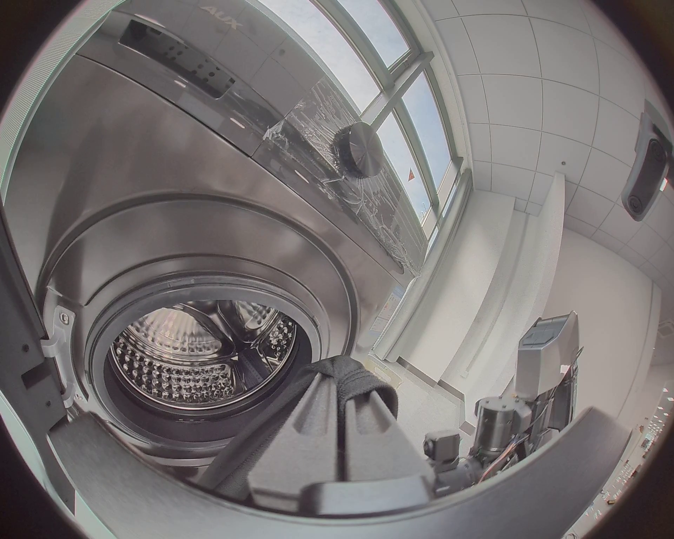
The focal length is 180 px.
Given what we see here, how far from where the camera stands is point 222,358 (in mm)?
466

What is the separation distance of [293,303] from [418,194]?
1.978 m

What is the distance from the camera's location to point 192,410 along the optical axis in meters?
0.219

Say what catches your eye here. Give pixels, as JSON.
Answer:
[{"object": "black cloth", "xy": [350, 371]}]

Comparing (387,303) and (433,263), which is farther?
(433,263)

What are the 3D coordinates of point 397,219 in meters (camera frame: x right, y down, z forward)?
(0.094, -0.074, 0.265)

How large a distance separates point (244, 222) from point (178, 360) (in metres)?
0.500

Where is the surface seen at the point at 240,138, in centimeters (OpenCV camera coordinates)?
(-7.1, -9.7, 10.8)

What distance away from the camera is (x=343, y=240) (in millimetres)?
213

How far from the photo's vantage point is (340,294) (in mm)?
257

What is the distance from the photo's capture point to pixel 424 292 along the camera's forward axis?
2032 millimetres

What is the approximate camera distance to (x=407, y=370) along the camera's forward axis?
1978 millimetres

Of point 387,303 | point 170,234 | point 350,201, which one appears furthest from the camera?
point 387,303

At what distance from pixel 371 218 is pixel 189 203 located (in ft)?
0.624

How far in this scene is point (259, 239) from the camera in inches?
6.27

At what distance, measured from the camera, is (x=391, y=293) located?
344 millimetres

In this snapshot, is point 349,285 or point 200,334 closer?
point 349,285

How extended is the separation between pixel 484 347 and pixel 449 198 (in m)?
1.913
